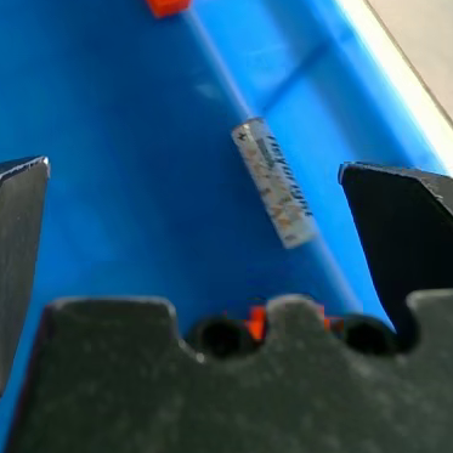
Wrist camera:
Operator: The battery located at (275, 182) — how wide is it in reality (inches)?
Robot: 0.5 in
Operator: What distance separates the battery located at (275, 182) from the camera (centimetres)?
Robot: 16.4 cm
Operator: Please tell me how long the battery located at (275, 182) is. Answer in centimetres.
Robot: 4.6 cm
